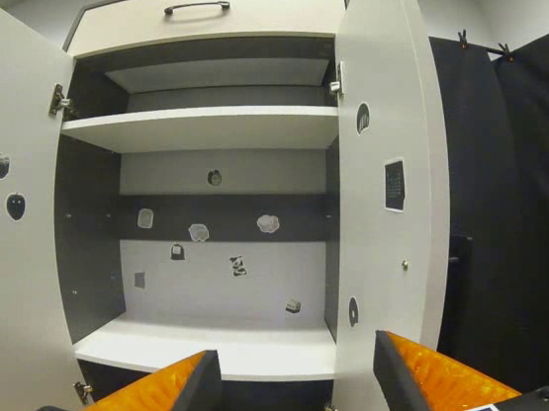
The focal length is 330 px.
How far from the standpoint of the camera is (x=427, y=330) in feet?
0.590

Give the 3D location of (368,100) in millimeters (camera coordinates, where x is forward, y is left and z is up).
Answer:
(311, -99, 128)

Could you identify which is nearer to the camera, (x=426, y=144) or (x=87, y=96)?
(x=426, y=144)

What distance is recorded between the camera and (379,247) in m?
0.280

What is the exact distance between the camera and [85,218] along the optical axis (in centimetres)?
59.3

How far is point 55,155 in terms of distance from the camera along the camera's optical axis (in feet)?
1.537

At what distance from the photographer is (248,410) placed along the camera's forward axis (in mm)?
615

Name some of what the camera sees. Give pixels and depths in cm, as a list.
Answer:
- shoe cabinet [206, 9]: 48.2 cm

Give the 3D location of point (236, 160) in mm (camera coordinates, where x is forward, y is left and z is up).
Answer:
(805, 97, 132)

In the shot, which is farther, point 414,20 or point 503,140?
point 503,140

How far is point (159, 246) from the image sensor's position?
0.785 metres

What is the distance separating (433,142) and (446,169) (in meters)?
0.021

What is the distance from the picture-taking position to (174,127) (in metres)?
0.547

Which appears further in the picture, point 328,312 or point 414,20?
point 328,312

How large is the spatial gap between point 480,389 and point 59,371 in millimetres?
591

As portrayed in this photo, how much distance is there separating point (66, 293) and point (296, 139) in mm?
594

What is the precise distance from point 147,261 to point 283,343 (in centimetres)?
42.5

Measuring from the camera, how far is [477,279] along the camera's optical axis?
3.015 ft
